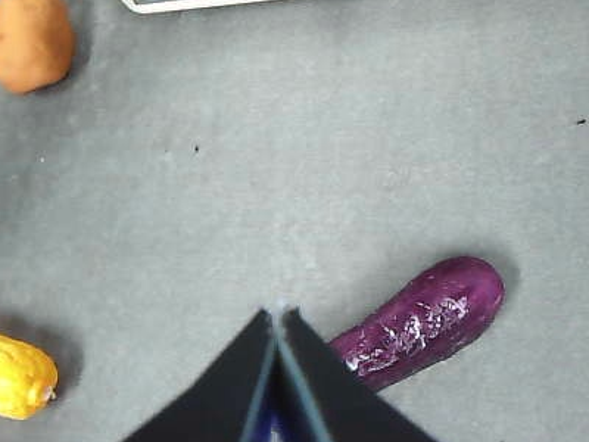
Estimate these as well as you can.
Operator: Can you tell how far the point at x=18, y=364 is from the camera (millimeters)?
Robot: ~407 millimeters
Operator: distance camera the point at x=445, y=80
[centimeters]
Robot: ~42 centimeters
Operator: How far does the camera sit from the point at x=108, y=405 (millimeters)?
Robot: ~424 millimeters
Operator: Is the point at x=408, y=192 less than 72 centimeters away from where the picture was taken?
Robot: Yes
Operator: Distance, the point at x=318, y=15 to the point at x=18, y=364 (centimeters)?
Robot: ~30 centimeters
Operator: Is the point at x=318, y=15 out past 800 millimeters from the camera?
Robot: No
